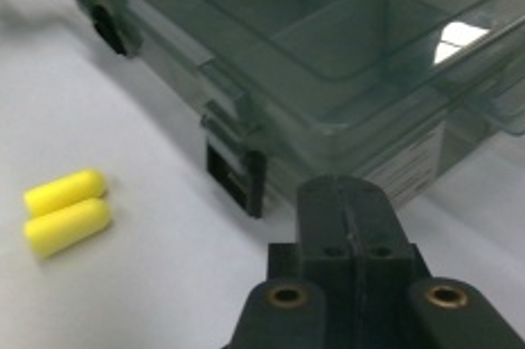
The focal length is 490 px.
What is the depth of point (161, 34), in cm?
16.4
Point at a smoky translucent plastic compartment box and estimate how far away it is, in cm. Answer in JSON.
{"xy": [361, 39], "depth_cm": 13.2}
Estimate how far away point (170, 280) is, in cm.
14.4
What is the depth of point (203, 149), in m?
0.18
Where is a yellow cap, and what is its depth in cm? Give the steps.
Pixel: (59, 228)
Endpoints: (60, 210), (76, 242)
Size in pixels = √((76 − 60)² + (242 − 210)²) = 36 px
Real size ≈ 1.1 cm
Distance from the camera = focal length × real size / size in pixels = 490 × 1.1 / 36 = 15.0 cm
